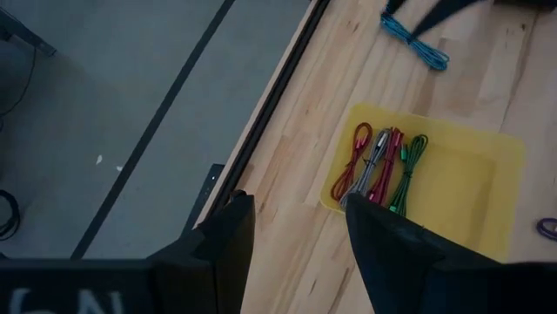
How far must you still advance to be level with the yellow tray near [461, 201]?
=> 307 mm.
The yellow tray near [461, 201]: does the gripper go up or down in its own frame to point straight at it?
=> Down.
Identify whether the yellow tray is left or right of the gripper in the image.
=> Right.
